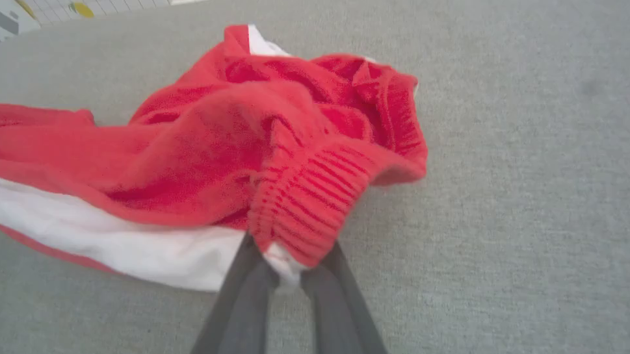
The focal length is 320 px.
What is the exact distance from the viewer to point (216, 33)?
0.328 metres

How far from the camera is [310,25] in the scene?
310 mm

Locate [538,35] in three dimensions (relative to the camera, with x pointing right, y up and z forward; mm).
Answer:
(170, 108, 259)

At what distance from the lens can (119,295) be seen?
0.624ft

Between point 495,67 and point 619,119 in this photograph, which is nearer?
point 619,119

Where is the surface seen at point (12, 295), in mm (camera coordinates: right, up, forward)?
(-213, -85, 201)

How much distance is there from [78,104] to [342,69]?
26.7 cm

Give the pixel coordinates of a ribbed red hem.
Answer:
[316, 198]

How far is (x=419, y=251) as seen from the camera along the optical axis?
0.588ft

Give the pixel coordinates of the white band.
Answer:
(89, 229)

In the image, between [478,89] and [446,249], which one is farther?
[478,89]

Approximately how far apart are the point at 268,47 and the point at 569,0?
0.836ft

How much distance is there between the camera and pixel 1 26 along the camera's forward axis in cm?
102.3

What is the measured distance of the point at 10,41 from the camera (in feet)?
1.442

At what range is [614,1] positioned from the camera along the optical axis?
0.906 feet

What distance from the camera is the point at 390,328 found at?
16.5 centimetres

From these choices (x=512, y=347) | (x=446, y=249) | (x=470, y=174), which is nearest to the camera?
(x=512, y=347)

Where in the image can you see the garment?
(200, 152)

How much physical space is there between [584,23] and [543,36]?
37 millimetres

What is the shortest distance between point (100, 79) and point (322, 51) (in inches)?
9.28
